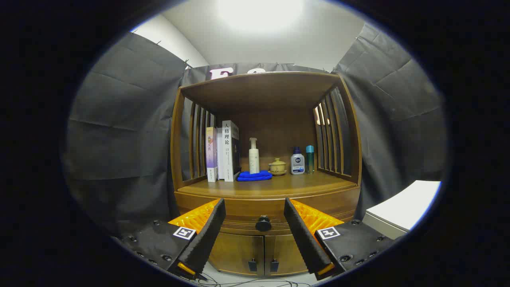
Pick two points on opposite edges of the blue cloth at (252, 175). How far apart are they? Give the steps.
Real size ≈ 13.0 cm
Endpoints: (237, 177), (272, 174)
Size in pixels = √((272 - 237)² + (177 - 174)²) = 35 px
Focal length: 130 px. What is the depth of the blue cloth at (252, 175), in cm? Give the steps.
Distance = focal length × real size / size in pixels = 130 × 13.0 / 35 = 48.3 cm
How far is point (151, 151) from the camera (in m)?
0.683
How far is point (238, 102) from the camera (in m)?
0.525
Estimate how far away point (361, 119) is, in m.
0.852
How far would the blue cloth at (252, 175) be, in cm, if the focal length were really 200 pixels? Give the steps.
Distance = focal length × real size / size in pixels = 200 × 13.0 / 35 = 74.3 cm
